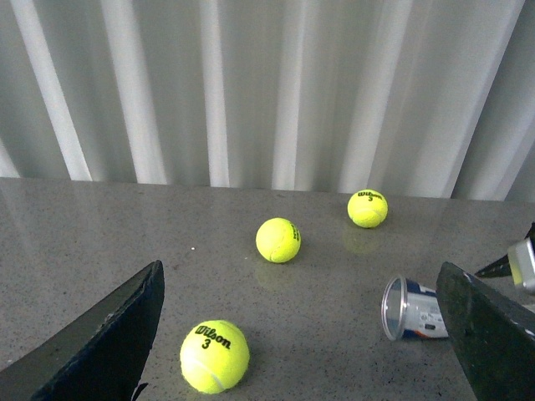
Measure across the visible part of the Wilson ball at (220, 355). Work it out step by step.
Actual size ≈ 6.4 cm
Opposite edges: (181, 361), (248, 352)
Size in the image = √((248 - 181)² + (361 - 352)²) = 68 px
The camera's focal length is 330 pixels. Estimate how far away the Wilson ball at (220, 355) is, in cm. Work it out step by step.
Depth = focal length · actual size / size in the image = 330 · 6.4 / 68 = 31.1 cm
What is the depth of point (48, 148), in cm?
69.4
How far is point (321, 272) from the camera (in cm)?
49.7
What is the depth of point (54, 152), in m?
0.696
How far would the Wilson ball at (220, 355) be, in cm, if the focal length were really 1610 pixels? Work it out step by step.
Depth = focal length · actual size / size in the image = 1610 · 6.4 / 68 = 151.5 cm
